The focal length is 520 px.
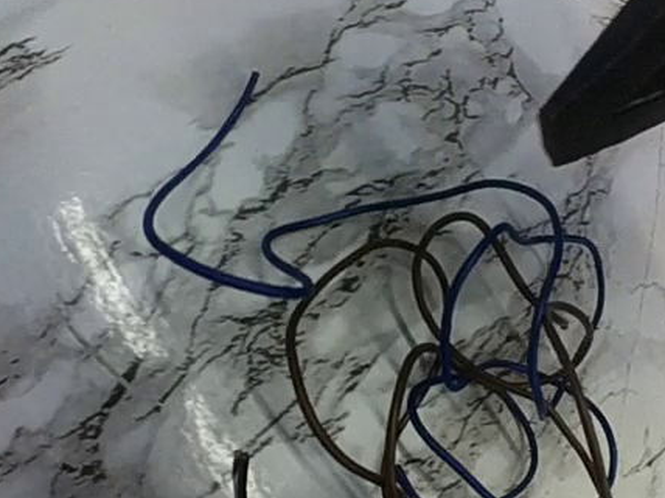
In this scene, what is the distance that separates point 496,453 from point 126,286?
9.4cm

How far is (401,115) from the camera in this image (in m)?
0.138

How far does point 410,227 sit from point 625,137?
0.183 ft

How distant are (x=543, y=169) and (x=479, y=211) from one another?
0.107ft

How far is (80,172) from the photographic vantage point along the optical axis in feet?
0.341

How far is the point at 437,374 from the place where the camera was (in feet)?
0.391

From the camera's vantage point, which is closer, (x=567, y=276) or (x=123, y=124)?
(x=123, y=124)

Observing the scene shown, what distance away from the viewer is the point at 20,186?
0.098 metres

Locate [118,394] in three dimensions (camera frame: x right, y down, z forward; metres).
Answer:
(-0.042, 0.028, 0.095)

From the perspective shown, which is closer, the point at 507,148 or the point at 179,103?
the point at 179,103

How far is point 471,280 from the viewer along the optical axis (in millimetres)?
130

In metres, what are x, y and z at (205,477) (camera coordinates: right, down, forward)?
(-0.026, 0.045, 0.096)

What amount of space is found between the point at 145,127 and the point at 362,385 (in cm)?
7.5

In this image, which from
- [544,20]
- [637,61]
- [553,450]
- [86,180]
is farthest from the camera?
[544,20]

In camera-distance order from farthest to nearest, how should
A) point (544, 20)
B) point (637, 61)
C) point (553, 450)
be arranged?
point (544, 20) > point (553, 450) > point (637, 61)

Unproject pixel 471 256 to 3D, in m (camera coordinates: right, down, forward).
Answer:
(0.036, 0.002, 0.133)

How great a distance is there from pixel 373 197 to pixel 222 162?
0.122ft

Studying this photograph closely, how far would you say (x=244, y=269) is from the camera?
0.365 ft

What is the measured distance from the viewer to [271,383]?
0.106m

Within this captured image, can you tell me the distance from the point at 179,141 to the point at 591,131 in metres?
0.087

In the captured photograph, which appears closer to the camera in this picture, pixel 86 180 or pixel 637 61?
pixel 637 61

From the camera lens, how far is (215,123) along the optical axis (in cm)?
11.8

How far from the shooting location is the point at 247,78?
12.5 cm
